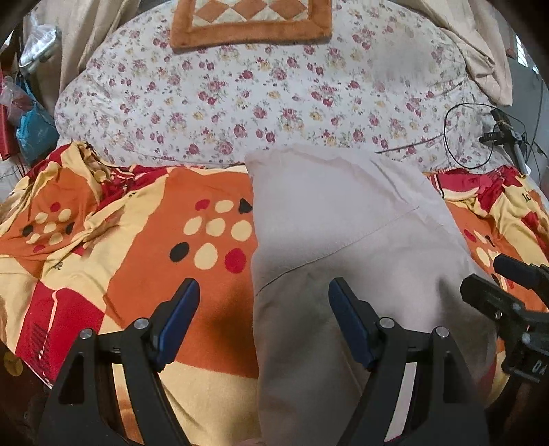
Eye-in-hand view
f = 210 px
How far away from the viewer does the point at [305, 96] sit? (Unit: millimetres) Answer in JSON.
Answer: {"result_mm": 400}
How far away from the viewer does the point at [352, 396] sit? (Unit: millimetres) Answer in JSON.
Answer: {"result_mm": 77}
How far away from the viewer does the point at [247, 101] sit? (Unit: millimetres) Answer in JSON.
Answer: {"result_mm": 408}
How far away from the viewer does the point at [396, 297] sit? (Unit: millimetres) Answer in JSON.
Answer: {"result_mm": 117}
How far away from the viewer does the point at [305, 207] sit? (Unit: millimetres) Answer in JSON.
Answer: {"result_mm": 187}
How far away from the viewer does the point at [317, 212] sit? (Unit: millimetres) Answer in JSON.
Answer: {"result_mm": 182}
